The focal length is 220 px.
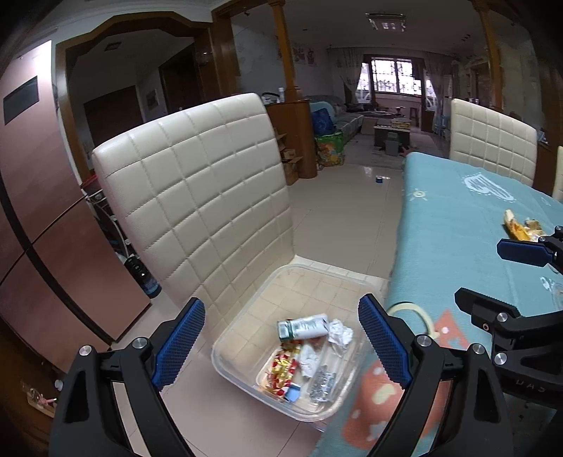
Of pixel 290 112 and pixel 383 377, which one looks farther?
pixel 290 112

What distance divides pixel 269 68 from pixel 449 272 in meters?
2.733

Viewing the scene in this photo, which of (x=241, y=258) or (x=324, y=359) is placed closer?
(x=324, y=359)

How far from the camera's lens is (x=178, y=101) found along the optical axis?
8.347ft

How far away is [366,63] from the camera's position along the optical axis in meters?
3.832

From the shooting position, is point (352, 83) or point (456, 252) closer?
point (456, 252)

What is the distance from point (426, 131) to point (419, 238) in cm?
573.8

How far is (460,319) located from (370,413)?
12.2cm

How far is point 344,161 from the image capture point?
8.664 ft

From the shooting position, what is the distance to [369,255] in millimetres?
1285

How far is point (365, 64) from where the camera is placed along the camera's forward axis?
3.874 metres

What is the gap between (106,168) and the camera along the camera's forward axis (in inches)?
8.74

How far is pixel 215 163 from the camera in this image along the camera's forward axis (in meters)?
0.386

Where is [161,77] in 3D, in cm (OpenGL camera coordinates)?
(-182.8, 245.4, -221.9)

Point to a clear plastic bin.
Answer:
(225, 366)

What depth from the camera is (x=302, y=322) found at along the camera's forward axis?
16.77 inches

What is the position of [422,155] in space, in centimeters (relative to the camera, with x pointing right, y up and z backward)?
(40.7, 24.1, -49.4)

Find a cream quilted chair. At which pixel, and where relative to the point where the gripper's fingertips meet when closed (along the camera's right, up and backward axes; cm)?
(197, 197), offset (-15.3, 11.0, -23.7)

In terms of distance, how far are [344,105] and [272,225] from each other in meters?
5.533
